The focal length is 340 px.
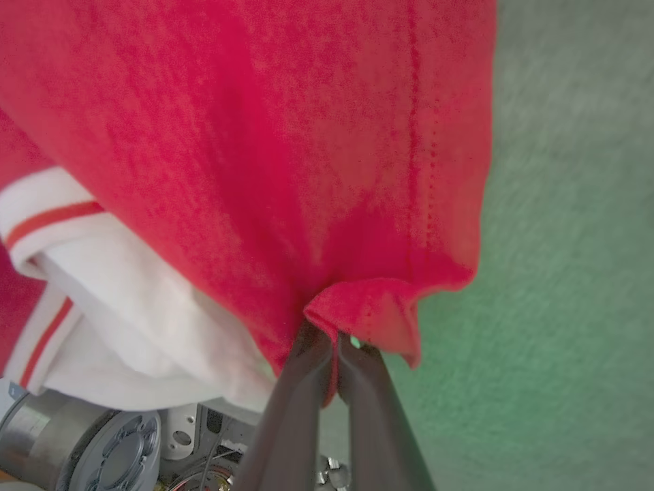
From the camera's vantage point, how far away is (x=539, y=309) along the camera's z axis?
0.10m

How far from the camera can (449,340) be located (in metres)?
0.11

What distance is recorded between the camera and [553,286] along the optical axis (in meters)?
0.10

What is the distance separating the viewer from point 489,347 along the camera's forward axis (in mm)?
110

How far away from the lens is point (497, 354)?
110 mm
